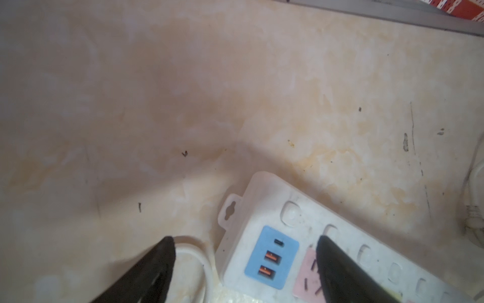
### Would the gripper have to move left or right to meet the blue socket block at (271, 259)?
Right

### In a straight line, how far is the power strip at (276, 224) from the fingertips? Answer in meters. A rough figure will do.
0.04 meters

